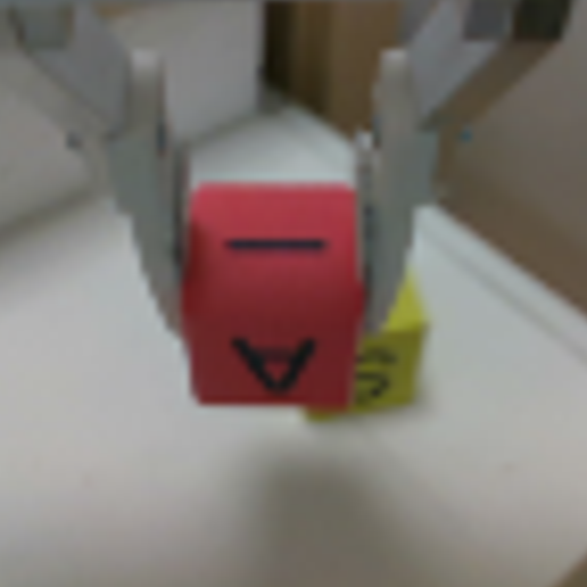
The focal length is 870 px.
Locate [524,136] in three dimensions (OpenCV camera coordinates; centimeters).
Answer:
(10.7, -7.3, 40.1)

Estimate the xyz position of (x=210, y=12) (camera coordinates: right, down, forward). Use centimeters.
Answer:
(-2.9, -10.0, 30.8)

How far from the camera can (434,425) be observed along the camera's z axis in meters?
0.261

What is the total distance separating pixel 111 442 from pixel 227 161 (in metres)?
0.127

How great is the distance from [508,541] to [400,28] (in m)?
0.239

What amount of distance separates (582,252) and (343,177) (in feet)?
0.449

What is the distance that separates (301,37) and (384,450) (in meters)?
0.174

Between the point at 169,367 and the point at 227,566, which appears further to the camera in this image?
the point at 169,367

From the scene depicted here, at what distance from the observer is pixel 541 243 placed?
40.1 centimetres

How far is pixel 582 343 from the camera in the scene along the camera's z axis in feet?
0.929

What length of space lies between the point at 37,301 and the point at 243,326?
125 millimetres

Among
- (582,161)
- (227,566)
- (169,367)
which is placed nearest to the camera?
(227,566)

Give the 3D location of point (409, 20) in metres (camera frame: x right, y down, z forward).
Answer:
(0.053, -0.126, 0.398)

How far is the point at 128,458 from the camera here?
0.250 metres

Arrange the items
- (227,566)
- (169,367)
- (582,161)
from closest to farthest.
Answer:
(227,566) < (169,367) < (582,161)

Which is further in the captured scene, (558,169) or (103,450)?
(558,169)

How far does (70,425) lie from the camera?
25.8cm

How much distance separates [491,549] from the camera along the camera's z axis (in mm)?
233

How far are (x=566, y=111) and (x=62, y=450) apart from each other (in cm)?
25.7

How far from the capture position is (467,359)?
27.8cm

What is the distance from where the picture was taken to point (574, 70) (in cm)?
36.7

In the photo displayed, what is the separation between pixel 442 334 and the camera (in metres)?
0.284
